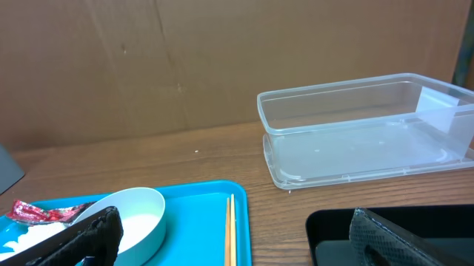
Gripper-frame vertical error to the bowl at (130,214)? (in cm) 19.2 cm down.
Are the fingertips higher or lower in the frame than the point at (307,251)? Higher.
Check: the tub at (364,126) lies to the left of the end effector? No.
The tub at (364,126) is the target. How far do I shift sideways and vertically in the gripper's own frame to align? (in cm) 17.5 cm right, 5.8 cm down.
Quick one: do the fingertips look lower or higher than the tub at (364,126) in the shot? Lower.
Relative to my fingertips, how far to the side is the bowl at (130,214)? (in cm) 15.8 cm left.
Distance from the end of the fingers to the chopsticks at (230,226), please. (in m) 0.243 m.
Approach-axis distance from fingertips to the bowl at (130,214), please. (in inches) 8.0 in.
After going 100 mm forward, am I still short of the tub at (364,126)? Yes.
